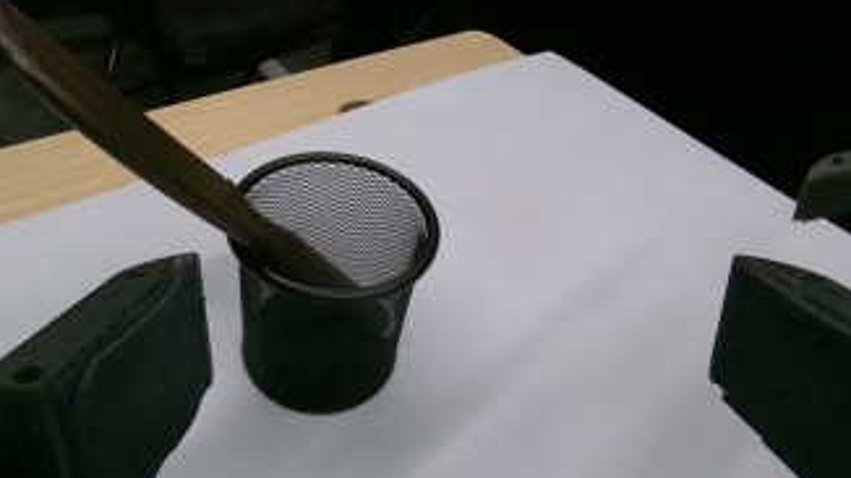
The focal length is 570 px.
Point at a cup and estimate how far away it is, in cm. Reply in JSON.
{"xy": [319, 333], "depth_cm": 23.6}
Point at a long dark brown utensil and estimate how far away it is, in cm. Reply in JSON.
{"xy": [97, 111], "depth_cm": 15.3}
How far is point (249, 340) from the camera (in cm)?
26.8
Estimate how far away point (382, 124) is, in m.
0.465
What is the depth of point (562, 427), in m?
0.310
